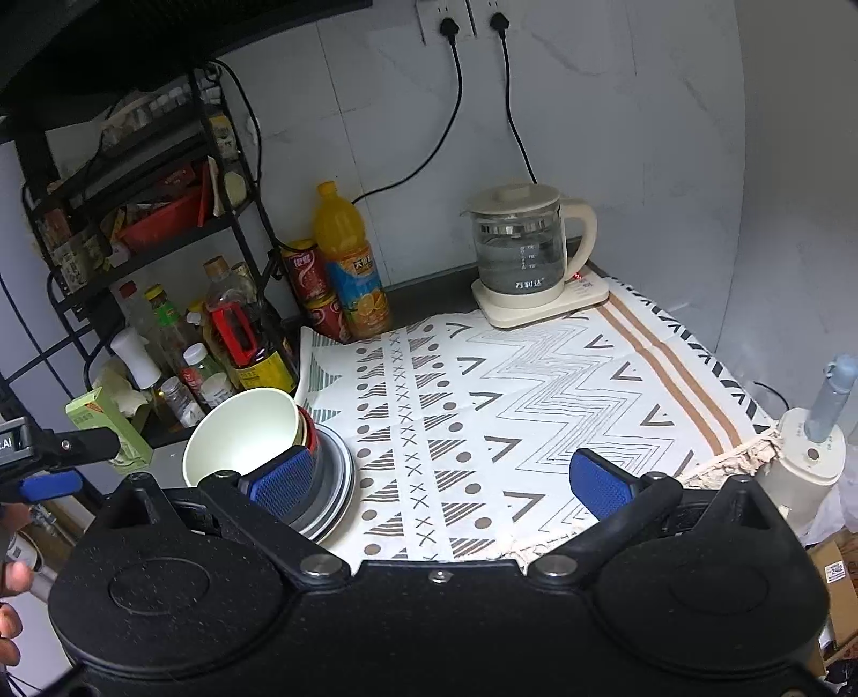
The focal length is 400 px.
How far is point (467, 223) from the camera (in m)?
0.721
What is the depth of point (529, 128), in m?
0.634
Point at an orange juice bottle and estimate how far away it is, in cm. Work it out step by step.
Position in the image: (341, 236)
Opposite edges: (326, 266), (372, 251)
Span in pixels = √((372 - 326)² + (266 - 251)²) = 48 px
Real span ≈ 7.8 cm
Distance from the camera = focal length × real span / span in pixels = 400 × 7.8 / 48 = 65.0 cm
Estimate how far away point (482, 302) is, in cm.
68.4
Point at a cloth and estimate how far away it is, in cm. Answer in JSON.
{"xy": [463, 420], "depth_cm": 50.4}
